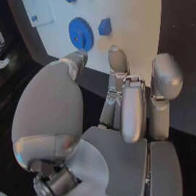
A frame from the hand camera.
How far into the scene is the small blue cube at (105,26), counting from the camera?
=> Roughly 12.3 centimeters from the viewpoint.
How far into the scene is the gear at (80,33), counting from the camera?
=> Roughly 16.0 centimeters from the viewpoint.
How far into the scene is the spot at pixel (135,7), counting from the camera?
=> Roughly 9.7 centimeters from the viewpoint.
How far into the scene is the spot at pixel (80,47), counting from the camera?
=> Roughly 18.0 centimeters from the viewpoint.
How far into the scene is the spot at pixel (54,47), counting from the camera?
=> Roughly 28.1 centimeters from the viewpoint.
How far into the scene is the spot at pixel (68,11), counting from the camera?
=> Roughly 15.8 centimeters from the viewpoint.
